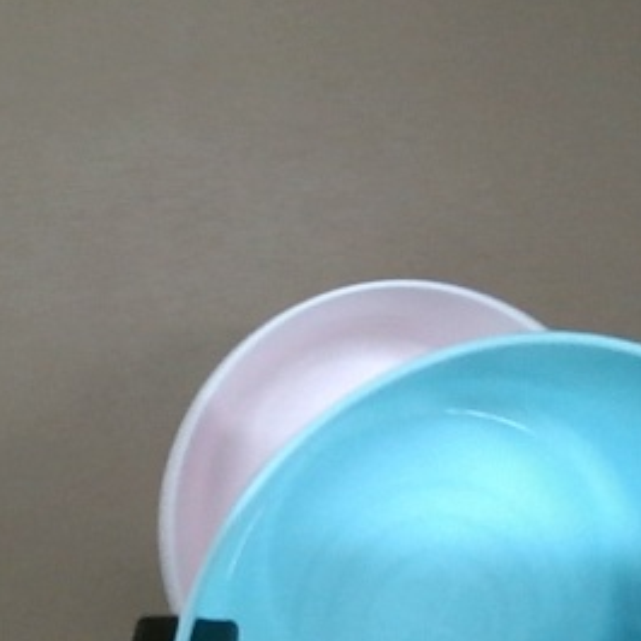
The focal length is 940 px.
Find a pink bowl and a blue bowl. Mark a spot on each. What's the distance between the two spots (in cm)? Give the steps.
Pink bowl: pixel (338, 338), depth ≈ 27.6 cm
Blue bowl: pixel (548, 567), depth ≈ 17.7 cm
Offset across the image ≈ 5.3 cm
Depth offset = 27.6 - 17.7 = 9.9 cm
Straight-line distance = √(offset across the image² + depth offset²) = √(5.3² + 9.9²) = 11.2 cm
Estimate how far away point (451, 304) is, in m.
0.269
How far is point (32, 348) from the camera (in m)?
0.305
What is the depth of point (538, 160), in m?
0.291
